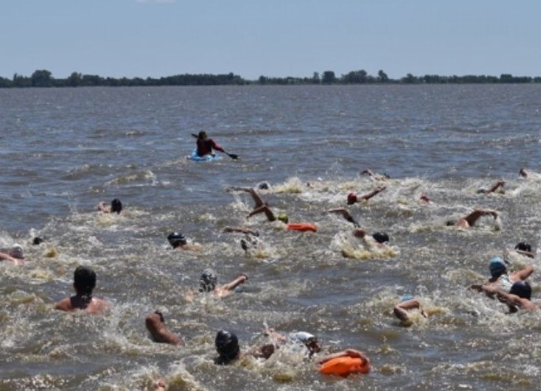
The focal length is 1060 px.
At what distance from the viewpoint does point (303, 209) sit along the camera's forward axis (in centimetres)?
2595

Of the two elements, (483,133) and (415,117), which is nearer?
(483,133)

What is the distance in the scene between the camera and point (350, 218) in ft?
74.4

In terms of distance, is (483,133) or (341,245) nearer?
(341,245)

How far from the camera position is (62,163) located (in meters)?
39.2

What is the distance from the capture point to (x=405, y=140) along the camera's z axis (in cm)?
5046

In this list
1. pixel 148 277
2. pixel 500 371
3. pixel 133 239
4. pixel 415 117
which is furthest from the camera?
pixel 415 117

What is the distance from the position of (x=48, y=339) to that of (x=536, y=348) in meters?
6.17

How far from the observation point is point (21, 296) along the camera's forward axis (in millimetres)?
15761

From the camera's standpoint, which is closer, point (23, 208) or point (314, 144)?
point (23, 208)

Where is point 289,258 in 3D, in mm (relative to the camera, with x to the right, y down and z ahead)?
(351, 1164, 19372)

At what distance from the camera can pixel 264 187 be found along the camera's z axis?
96.3ft

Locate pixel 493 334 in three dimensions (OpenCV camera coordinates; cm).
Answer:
(293, 183, 1388)

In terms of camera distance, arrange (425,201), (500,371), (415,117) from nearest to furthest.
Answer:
1. (500,371)
2. (425,201)
3. (415,117)

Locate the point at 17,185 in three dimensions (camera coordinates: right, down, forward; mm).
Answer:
(-7684, -317, 32079)

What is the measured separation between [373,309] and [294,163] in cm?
2401

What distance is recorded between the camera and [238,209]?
2589 centimetres

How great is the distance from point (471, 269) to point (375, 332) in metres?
4.58

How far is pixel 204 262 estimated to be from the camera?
1920 cm

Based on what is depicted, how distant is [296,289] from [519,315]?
3.82 metres

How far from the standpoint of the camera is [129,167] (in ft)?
121

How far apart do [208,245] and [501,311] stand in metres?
7.49

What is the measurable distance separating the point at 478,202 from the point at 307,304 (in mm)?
12055
